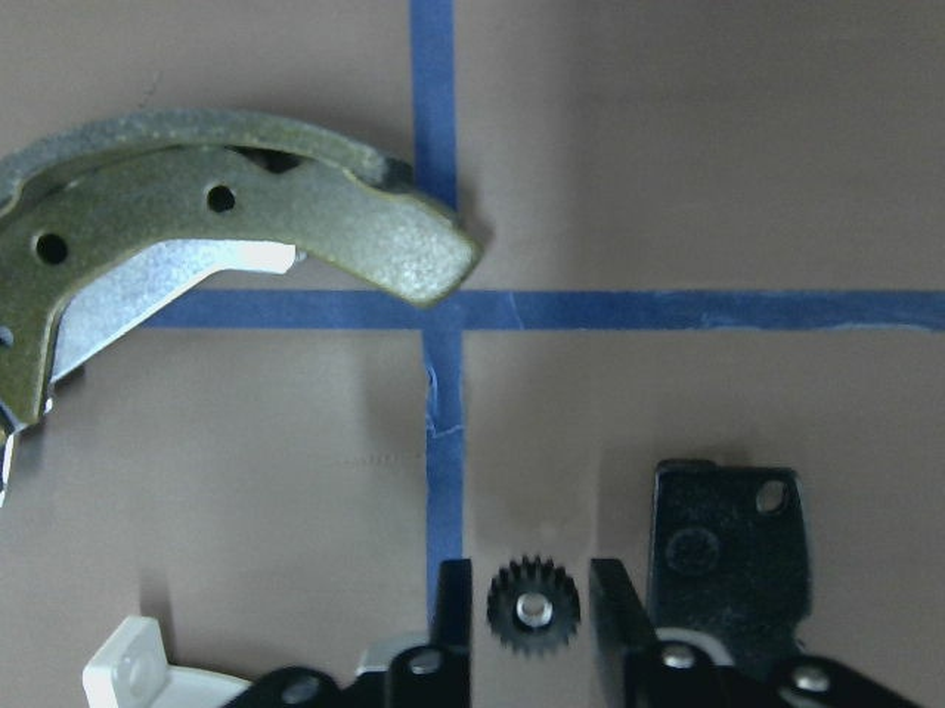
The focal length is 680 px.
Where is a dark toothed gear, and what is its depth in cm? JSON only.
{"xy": [533, 615], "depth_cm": 15.9}
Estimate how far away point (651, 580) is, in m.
0.18
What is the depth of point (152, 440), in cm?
18.3
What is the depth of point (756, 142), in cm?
15.9
